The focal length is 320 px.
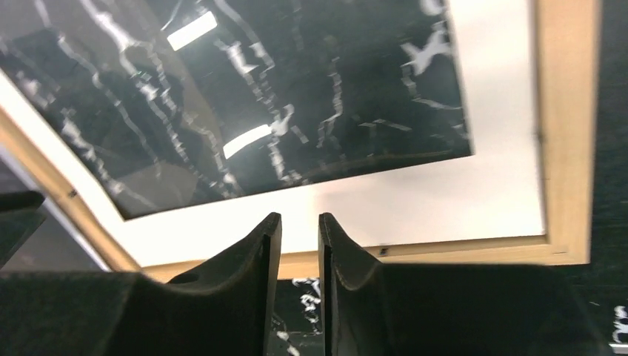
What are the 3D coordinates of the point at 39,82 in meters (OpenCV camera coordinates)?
(-0.178, -0.064, 0.206)

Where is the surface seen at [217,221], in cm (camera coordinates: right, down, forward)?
(-7.1, 2.9, 23.4)

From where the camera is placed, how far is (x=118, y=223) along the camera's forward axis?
0.865ft

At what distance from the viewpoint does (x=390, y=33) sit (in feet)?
0.439

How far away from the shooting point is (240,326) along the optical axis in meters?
0.081

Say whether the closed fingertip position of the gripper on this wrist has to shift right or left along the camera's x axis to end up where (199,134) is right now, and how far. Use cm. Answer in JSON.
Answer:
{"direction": "left", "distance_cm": 6.2}

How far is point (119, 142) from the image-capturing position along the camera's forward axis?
0.218 metres

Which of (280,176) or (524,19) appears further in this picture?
(280,176)

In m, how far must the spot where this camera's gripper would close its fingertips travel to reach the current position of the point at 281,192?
0.054

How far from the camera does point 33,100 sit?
0.712 ft

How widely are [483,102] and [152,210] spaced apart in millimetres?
238

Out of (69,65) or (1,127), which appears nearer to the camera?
(69,65)

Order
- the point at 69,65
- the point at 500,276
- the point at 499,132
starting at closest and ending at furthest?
the point at 500,276 < the point at 499,132 < the point at 69,65

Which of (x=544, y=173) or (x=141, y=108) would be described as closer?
(x=544, y=173)

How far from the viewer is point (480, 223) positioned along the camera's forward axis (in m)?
0.169

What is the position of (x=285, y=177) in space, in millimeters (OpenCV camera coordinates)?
(-18, -2, 195)

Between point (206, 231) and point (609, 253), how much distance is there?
0.813 feet

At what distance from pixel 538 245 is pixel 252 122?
0.163 m

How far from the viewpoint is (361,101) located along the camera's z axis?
0.506ft

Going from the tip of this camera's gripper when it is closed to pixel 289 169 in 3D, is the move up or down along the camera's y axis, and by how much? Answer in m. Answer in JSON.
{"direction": "up", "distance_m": 0.025}

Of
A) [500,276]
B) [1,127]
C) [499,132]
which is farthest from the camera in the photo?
[1,127]

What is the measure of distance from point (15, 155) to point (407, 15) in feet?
1.010

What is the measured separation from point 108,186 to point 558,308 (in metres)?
0.287

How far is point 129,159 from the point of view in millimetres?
225

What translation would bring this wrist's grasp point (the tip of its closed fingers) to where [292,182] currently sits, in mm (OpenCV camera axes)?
(-6, -17, 47)

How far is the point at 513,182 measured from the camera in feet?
0.501

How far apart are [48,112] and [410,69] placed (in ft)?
0.787
